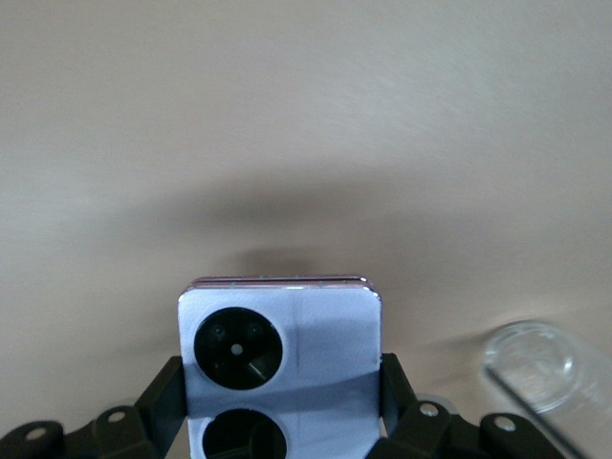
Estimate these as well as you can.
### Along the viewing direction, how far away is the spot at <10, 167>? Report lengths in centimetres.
23.0 centimetres or so.

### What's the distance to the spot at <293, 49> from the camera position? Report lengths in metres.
Roughly 0.206 metres.

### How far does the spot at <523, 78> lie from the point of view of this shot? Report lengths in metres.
Looks like 0.201 metres.

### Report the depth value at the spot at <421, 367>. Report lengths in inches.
About 9.3 inches.

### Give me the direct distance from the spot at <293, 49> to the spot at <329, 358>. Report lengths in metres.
Best guess: 0.167 metres.

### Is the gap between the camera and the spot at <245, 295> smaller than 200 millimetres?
Yep

